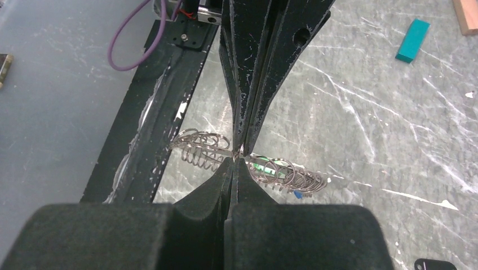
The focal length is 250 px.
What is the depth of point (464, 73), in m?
0.39
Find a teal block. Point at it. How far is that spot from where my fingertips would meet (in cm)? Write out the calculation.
Where the fingertips would meet: at (233, 164), depth ≈ 14.9 cm
Teal block: at (412, 40), depth ≈ 40.1 cm
Ahead = object depth - fingertip depth = 40.1 - 14.9 = 25.2 cm
Right of the fingertips ≈ 28.7 cm
Down from the fingertips ≈ -17.4 cm
Total distance = √(ahead² + right² + down²) = √(25.2² + 28.7² + (-17.4)²) = 42.0 cm
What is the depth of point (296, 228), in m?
0.03
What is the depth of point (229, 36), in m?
0.15
